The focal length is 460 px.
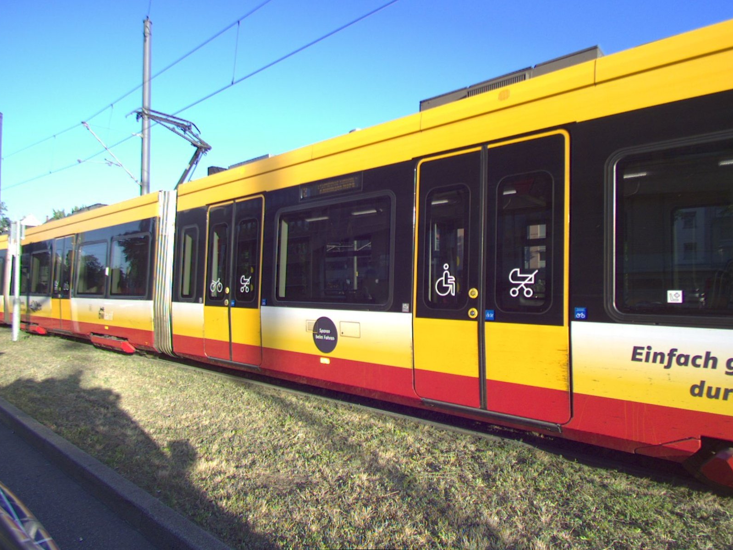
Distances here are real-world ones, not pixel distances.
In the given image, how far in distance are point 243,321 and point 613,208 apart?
4.88 m

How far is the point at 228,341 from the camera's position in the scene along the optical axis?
680 cm

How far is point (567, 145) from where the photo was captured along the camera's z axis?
3.63 metres

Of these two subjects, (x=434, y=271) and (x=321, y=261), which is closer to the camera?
(x=434, y=271)

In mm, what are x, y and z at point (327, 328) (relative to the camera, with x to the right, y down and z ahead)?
(-460, 616, 5367)

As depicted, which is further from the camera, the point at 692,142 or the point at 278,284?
the point at 278,284

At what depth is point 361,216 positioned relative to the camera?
313 inches

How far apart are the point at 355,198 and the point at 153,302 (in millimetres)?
5365

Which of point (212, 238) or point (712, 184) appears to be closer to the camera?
point (712, 184)

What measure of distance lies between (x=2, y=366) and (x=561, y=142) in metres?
9.59

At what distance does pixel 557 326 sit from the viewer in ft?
11.9

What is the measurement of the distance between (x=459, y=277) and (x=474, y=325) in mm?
457

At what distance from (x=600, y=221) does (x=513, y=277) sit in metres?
0.77

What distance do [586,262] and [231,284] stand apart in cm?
508

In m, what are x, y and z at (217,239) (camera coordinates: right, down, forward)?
(-2.43, -0.58, 7.49)

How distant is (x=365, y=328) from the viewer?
4976mm

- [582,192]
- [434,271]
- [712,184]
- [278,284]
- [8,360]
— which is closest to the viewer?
[582,192]

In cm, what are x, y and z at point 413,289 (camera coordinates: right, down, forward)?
(48, 14, 461)

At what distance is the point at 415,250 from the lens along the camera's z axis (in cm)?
456

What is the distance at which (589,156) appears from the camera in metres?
3.55

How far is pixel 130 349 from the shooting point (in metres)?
9.38

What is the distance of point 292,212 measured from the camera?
5.89m

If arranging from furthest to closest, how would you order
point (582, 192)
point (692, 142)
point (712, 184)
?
point (712, 184) > point (582, 192) > point (692, 142)
